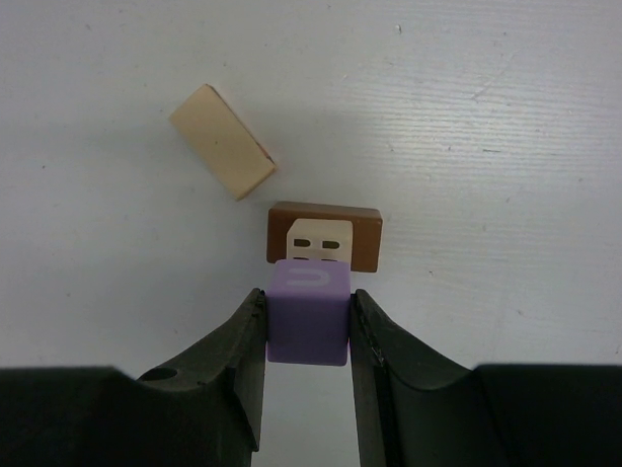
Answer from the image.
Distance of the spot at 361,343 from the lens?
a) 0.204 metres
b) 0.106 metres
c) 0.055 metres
b
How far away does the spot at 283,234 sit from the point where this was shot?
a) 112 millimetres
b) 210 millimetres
b
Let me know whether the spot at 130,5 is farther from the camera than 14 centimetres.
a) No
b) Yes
b
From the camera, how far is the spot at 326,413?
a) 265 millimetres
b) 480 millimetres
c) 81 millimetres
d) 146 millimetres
a
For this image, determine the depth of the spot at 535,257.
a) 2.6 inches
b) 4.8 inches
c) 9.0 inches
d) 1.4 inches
c
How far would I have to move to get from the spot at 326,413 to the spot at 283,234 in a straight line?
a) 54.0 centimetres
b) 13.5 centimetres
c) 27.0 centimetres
b
